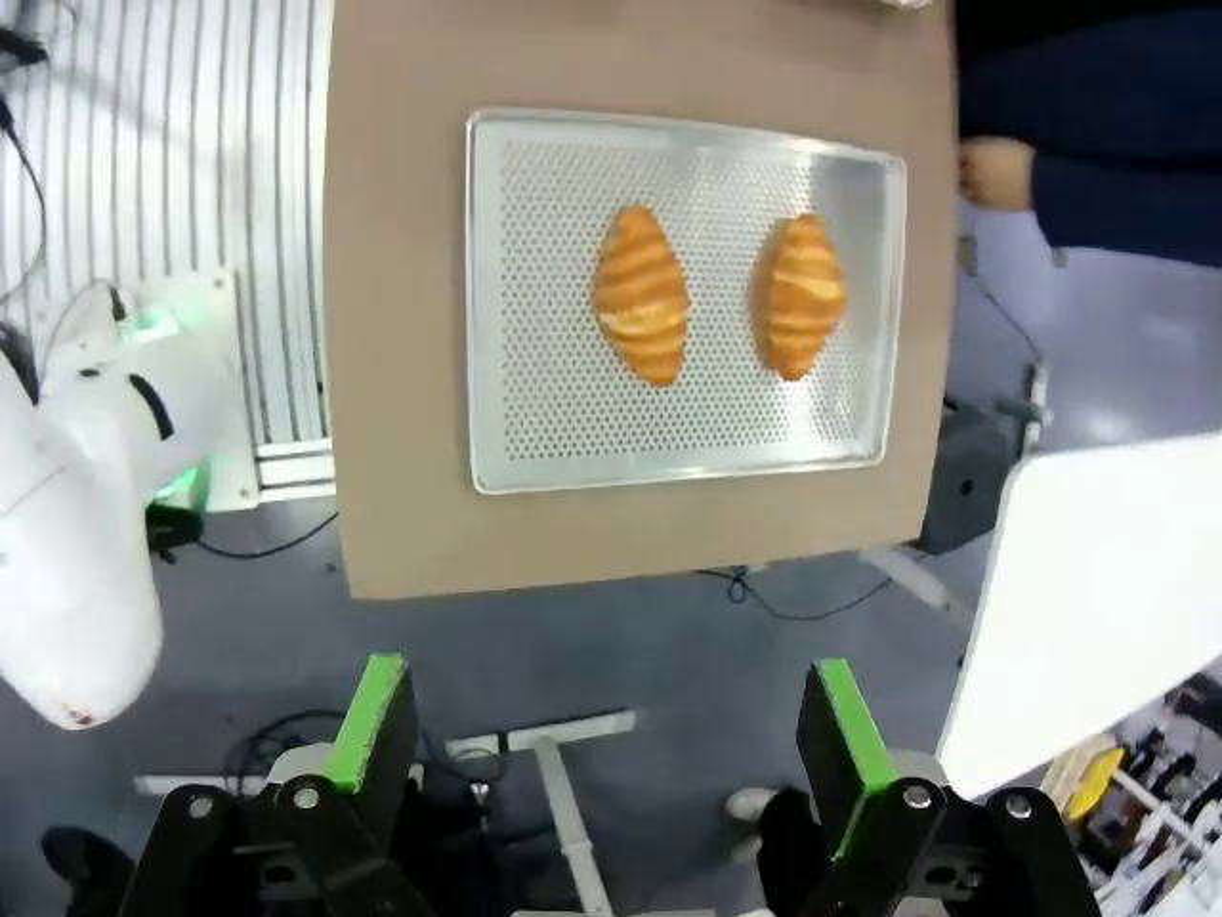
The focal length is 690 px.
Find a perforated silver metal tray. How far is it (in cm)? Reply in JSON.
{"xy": [562, 415], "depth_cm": 57.3}
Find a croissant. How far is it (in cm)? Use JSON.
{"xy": [642, 304], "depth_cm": 51.7}
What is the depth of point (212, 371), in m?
0.57
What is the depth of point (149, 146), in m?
0.52
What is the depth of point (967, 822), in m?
0.09
